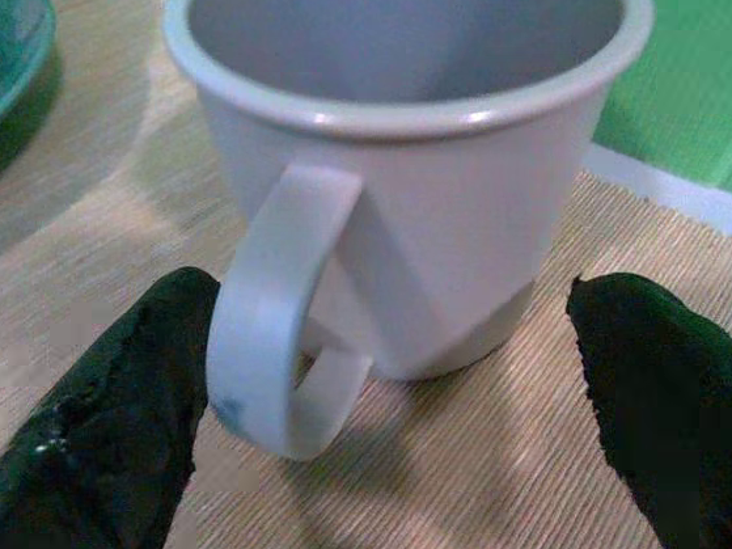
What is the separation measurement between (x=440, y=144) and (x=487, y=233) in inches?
1.05

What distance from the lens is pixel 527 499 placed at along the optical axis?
0.362 feet

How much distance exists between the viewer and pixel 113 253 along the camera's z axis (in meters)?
0.156

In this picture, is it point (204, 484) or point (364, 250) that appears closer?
point (364, 250)

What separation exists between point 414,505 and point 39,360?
99mm

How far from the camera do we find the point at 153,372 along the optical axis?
7.2 centimetres

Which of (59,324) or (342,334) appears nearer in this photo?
(342,334)

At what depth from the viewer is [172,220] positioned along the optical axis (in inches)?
6.46

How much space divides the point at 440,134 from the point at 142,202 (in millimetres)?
130

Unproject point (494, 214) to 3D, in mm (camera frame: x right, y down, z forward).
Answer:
(21, -10, 87)

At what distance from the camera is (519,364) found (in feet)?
0.420

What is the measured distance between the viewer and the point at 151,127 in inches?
7.64

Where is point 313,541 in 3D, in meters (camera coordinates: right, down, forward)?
(-0.010, 0.053, 0.107)

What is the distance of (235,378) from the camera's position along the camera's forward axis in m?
0.068

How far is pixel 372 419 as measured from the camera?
122mm

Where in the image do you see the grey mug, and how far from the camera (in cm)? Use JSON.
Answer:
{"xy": [403, 169], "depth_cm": 7.3}

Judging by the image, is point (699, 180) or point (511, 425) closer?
point (511, 425)

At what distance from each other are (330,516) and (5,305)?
10.6cm
